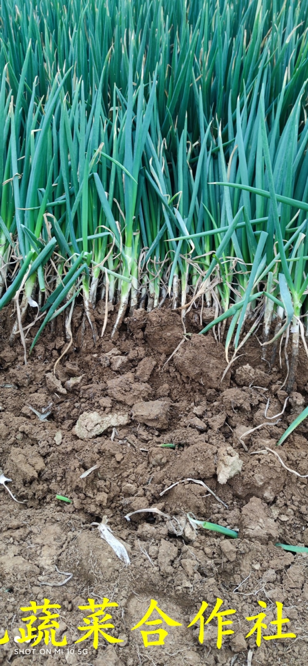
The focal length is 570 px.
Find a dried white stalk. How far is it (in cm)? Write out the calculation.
Pixel: (112, 541)
Edges: (99, 523), (129, 563)
Size in the image = √((129 − 99)² + (563 − 523)²) = 50 px
Physical size ≈ 7.1 cm
Distance = focal length × physical size / size in the image = 570 × 7.1 / 50 = 80.9 cm
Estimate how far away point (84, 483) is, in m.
0.883
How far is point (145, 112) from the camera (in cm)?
108.9
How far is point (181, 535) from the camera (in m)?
0.824
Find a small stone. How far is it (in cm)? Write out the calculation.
Pixel: (97, 424)
Edges: (72, 429), (129, 417)
Size in the image = √((129 − 72)² + (429 − 417)²) = 58 px
Physical size ≈ 9.5 cm
Distance = focal length × physical size / size in the image = 570 × 9.5 / 58 = 93.4 cm
